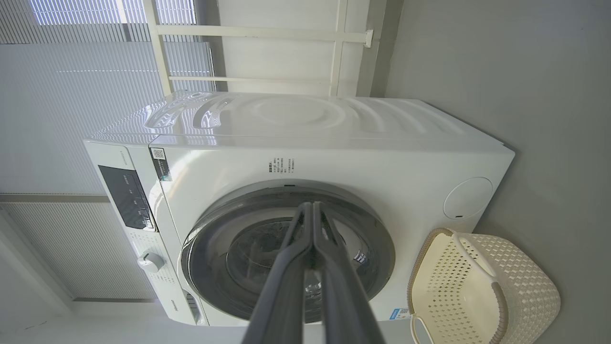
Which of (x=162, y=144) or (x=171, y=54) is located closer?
(x=162, y=144)

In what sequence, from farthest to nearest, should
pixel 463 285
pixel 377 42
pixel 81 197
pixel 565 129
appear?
1. pixel 81 197
2. pixel 377 42
3. pixel 463 285
4. pixel 565 129

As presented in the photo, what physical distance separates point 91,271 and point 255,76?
1.874 metres

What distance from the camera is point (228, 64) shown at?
1.092 m

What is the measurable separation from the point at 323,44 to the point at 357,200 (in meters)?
0.915

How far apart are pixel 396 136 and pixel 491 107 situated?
0.261m

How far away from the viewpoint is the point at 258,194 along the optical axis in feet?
1.287

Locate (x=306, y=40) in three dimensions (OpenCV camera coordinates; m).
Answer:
(0.008, -0.600, 1.064)

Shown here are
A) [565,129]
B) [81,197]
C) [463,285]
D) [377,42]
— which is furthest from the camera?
[81,197]

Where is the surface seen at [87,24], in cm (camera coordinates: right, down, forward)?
(-95.5, -64.3, 96.4)

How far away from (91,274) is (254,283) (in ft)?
6.232

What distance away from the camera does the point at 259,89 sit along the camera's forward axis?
3.785 feet

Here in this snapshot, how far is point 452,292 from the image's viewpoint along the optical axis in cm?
57.2

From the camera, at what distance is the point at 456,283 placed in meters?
0.581

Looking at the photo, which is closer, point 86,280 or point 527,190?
point 527,190

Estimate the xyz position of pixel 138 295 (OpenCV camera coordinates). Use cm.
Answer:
(-133.7, 100.4, 182.7)

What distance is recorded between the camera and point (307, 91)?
46.22 inches

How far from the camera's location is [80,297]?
180.2 centimetres

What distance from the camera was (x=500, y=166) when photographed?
44.8cm

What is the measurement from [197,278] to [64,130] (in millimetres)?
1329

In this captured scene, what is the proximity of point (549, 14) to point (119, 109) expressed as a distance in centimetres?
156.9

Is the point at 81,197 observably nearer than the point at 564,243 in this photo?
No

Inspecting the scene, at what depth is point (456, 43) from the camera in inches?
24.80
